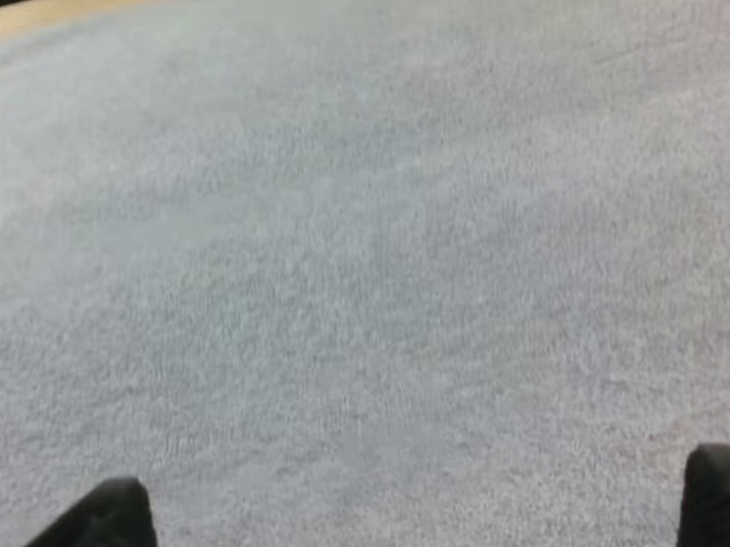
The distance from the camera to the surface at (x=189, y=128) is 40.8 centimetres.
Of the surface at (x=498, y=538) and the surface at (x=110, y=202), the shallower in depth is the surface at (x=498, y=538).
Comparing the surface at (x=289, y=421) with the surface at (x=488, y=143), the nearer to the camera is the surface at (x=289, y=421).
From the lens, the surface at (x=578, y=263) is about 34.2 centimetres away.
